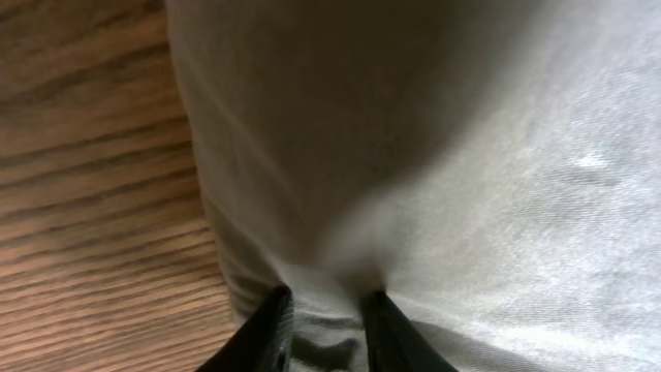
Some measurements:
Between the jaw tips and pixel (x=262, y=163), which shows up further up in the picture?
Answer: Pixel (x=262, y=163).
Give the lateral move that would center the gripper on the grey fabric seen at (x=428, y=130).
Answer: Right by 0.022m.
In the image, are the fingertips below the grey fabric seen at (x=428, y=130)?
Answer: Yes.
